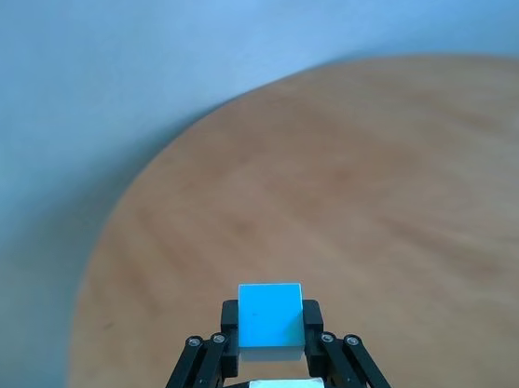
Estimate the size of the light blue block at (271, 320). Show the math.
Physical size: about 2.8 cm
Edges: (271, 284), (271, 348)
Apparent size = 348 - 284 = 64 px
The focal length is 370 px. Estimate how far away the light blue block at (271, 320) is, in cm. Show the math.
Depth = focal length * physical size / apparent size = 370 * 2.8 / 64 = 16.2 cm
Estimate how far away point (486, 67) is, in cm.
41.8
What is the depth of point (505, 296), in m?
0.251
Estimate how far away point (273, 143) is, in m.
0.403
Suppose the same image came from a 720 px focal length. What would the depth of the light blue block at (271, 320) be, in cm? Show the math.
Depth = focal length * physical size / apparent size = 720 * 2.8 / 64 = 31.5 cm
